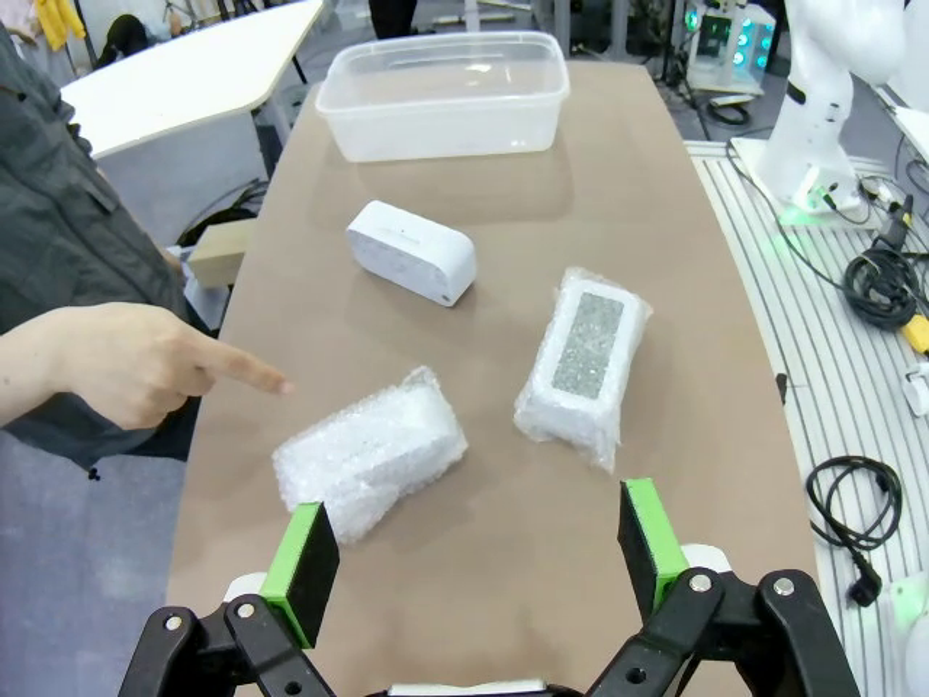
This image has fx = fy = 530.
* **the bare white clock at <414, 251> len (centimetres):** 14.2
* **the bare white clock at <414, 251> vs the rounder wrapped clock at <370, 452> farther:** bare white clock
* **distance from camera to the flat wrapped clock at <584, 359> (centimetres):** 44.1
